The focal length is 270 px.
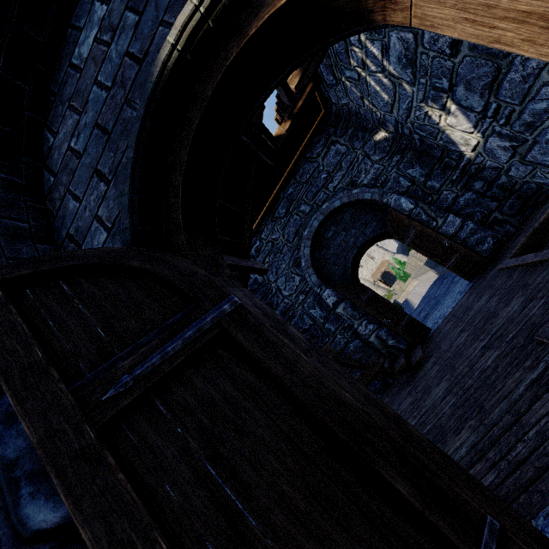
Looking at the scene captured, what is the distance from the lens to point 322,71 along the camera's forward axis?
6.61 m

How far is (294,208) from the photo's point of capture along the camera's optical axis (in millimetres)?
8617

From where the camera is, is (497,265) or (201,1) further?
(497,265)

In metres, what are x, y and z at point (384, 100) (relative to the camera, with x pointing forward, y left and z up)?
(6.20, -2.49, 3.92)

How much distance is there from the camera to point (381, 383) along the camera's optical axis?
7352 mm

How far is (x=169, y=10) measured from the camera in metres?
1.57

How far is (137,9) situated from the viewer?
1.69 m

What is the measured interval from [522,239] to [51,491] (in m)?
6.98

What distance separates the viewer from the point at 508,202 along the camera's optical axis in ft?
21.0

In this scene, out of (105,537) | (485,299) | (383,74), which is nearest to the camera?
(105,537)

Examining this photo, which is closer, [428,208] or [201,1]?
[201,1]

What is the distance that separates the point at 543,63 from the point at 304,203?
5.62m

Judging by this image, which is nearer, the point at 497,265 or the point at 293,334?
the point at 293,334

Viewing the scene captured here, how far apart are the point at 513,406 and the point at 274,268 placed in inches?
273

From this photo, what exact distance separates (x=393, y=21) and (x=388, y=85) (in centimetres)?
520

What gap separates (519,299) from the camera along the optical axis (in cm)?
364

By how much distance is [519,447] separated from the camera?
76.8 inches

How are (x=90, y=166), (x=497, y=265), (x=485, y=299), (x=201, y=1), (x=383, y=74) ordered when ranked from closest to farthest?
(x=201, y=1), (x=90, y=166), (x=485, y=299), (x=383, y=74), (x=497, y=265)

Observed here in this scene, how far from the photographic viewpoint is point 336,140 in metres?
8.17

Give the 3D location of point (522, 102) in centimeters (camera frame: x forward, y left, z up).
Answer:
(416, -377, 261)

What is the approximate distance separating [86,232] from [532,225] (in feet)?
24.1

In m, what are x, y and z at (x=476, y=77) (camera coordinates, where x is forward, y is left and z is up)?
(4.24, -3.12, 3.04)

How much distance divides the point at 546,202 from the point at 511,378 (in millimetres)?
5070
